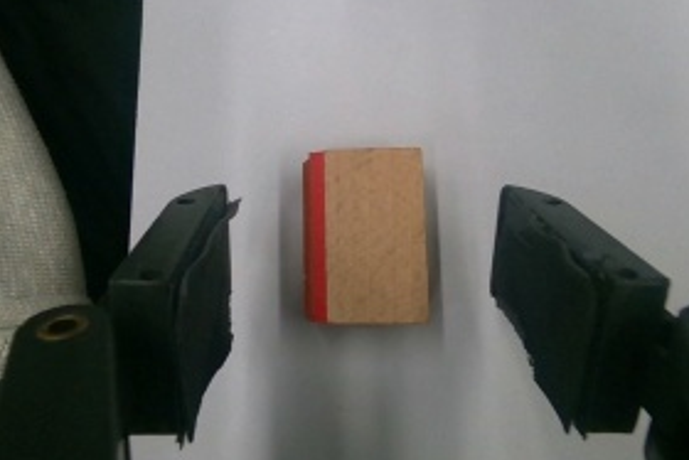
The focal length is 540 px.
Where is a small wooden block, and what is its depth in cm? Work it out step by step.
Pixel: (365, 183)
Opposite edges: (364, 151), (367, 323)
Size in pixels = √((367 − 364)² + (323 − 151)²) = 172 px
Actual size ≈ 3.4 cm
Depth = focal length × actual size / size in pixels = 540 × 3.4 / 172 = 10.7 cm
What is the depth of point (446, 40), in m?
0.127
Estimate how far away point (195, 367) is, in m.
0.075
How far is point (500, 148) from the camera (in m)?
0.122
